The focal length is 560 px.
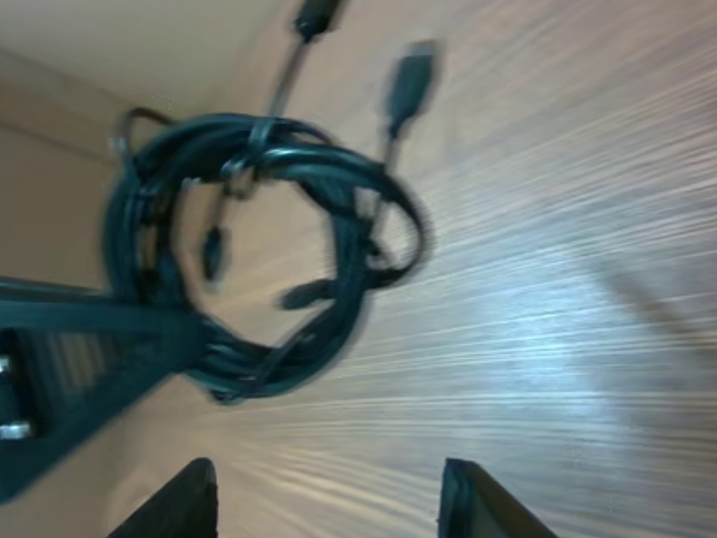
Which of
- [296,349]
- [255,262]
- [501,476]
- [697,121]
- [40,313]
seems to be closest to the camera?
[40,313]

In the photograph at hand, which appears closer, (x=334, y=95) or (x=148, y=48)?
(x=334, y=95)

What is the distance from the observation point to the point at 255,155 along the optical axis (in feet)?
0.572

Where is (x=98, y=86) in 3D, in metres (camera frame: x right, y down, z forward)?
(-0.403, -0.282, 0.850)

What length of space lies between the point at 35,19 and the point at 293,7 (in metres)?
0.368

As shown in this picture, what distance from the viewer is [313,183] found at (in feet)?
0.565

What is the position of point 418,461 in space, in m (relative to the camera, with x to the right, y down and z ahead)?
(0.031, 0.098, 0.284)

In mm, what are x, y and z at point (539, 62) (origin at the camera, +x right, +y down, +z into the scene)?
(91, -104, 288)

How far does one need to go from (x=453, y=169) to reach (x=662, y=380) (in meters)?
0.167

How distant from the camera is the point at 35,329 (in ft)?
0.528

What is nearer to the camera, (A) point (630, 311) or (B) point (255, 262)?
(A) point (630, 311)

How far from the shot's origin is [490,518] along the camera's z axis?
0.071m

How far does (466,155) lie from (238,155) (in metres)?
0.170

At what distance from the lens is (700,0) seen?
0.224 meters

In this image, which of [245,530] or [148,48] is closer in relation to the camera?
[245,530]

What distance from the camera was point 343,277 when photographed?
18.2cm

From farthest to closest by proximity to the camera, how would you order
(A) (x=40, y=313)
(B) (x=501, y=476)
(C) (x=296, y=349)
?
(B) (x=501, y=476) > (C) (x=296, y=349) > (A) (x=40, y=313)

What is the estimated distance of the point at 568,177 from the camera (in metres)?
0.254

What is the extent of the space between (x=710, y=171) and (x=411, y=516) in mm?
202

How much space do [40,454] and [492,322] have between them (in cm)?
19.4

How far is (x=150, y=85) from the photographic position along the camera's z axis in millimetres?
836

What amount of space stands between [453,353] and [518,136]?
0.376ft

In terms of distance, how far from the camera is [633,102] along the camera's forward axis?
0.237 metres
